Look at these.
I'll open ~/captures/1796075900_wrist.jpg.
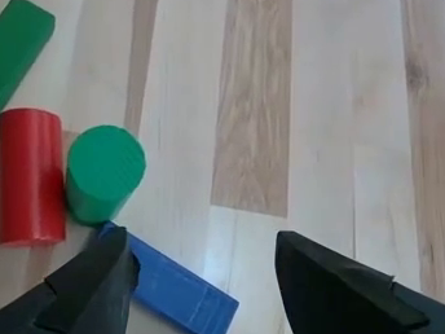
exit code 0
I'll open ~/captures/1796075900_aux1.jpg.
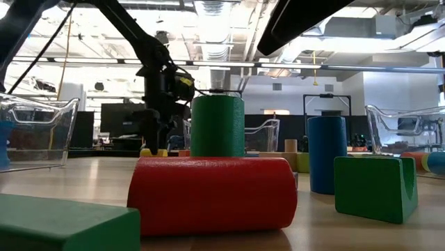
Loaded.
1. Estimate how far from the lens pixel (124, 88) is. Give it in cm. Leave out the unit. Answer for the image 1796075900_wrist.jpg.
23.0
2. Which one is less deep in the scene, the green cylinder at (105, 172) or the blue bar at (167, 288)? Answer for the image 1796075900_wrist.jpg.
green cylinder
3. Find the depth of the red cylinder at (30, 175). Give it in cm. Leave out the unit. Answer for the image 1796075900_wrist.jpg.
17.3
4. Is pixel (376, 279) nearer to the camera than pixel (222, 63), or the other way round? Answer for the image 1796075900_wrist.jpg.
pixel (376, 279)
